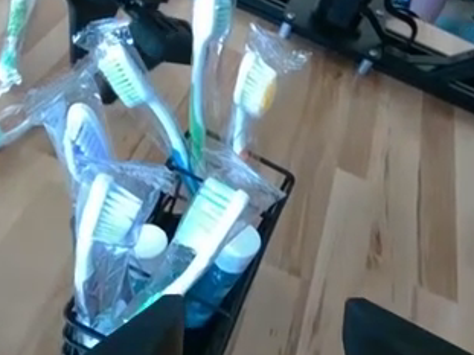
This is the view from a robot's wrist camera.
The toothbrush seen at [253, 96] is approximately 0.017 meters in width.
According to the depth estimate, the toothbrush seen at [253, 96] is 0.226 meters from the camera.
